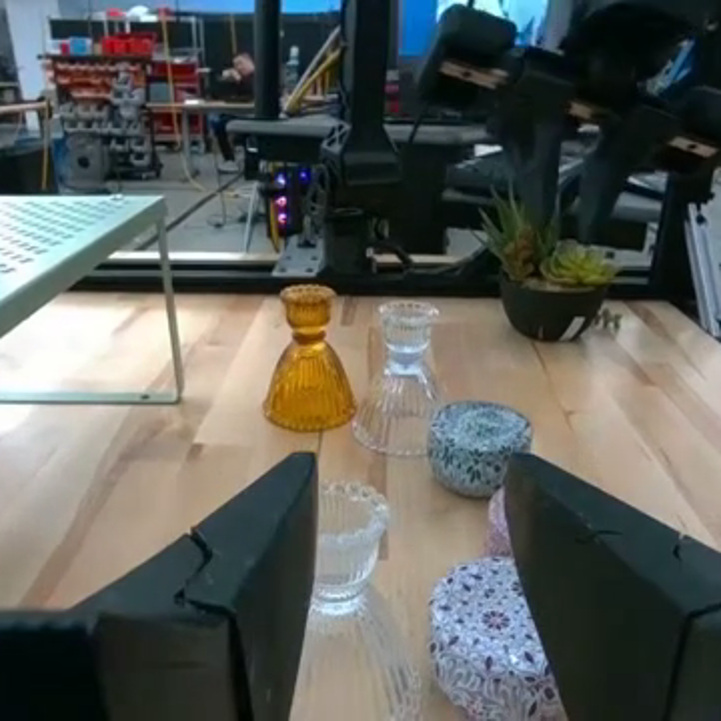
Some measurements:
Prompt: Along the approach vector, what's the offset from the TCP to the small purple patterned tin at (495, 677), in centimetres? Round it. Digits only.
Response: 9

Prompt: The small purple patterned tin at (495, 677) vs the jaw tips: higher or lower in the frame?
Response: lower

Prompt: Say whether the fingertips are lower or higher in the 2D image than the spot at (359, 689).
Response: higher

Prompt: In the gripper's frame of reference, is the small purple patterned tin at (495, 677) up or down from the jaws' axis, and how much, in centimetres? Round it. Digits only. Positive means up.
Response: -14

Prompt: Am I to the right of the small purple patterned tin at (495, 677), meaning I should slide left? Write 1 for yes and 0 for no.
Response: 0

